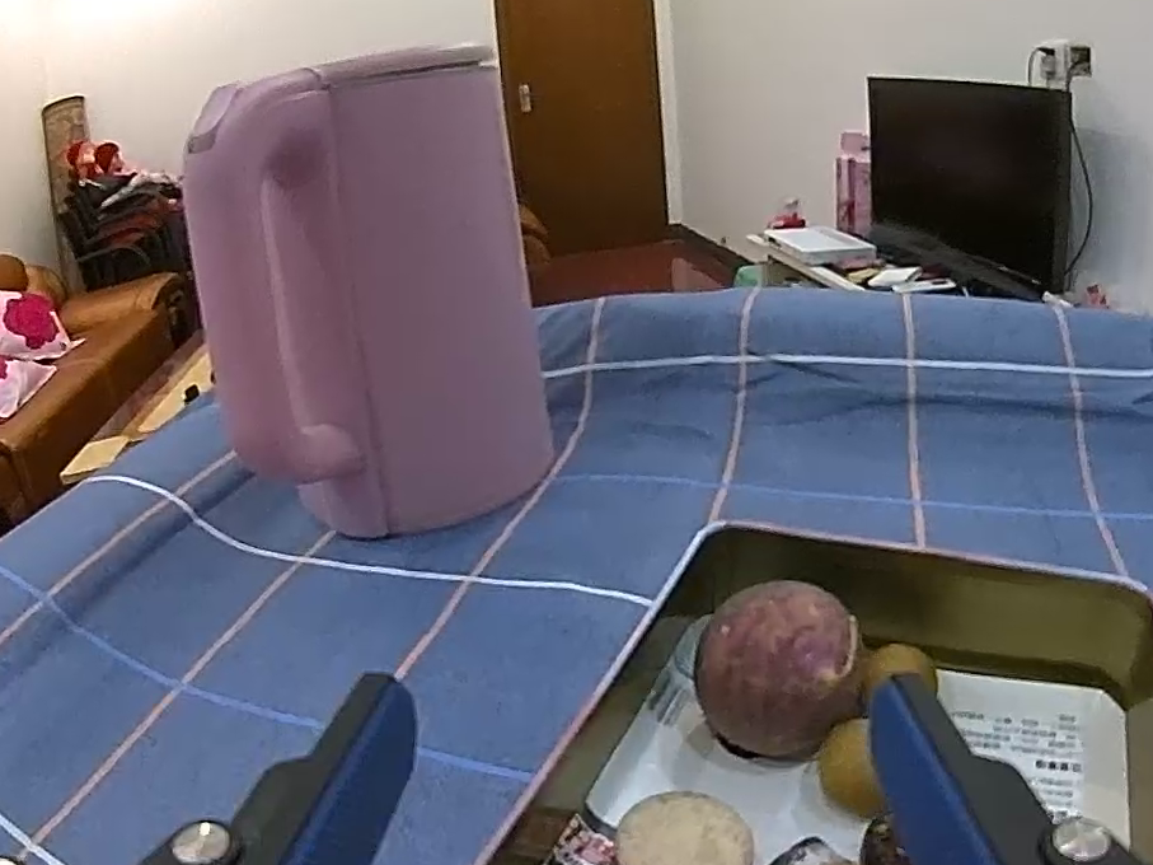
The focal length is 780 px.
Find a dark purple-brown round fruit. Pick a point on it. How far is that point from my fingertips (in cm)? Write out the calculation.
Where the fingertips would meet: pixel (638, 687), depth ≈ 13.1 cm
Dark purple-brown round fruit: pixel (777, 657), depth ≈ 20.0 cm
Forward = object depth - fingertip depth = 20.0 - 13.1 = 6.9 cm
Right of the fingertips ≈ 3.7 cm
Down from the fingertips ≈ 1.1 cm
Distance = √(forward² + right² + down²) = √(6.9² + 3.7² + 1.1²) = 7.9 cm
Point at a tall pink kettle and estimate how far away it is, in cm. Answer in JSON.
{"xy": [354, 214], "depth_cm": 28.2}
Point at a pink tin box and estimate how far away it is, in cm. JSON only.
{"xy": [1053, 662], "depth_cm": 22.6}
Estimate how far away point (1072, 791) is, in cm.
18.9
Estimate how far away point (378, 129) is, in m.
0.271
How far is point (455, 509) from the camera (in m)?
0.352
